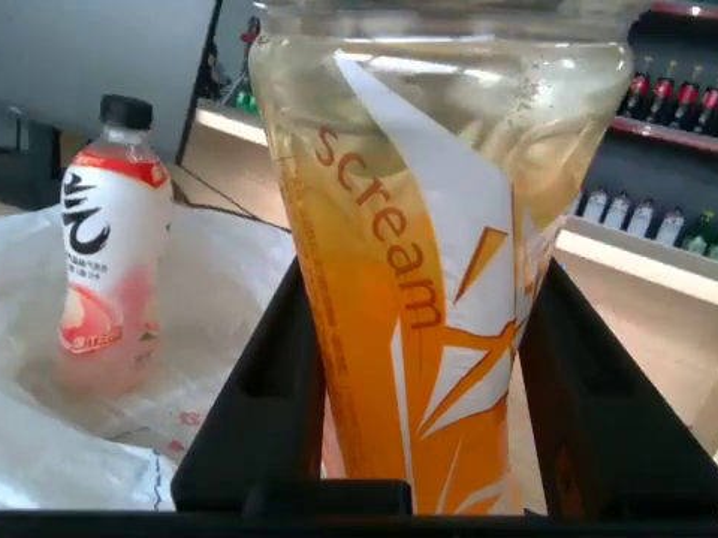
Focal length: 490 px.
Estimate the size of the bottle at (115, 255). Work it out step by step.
Actual span ≈ 20.9 cm
Opposite edges: (112, 395), (119, 97)
Span in pixels = √((119 - 112)² + (395 - 97)²) = 298 px
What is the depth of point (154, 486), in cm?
26.4
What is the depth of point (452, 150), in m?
0.07
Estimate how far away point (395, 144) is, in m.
0.07
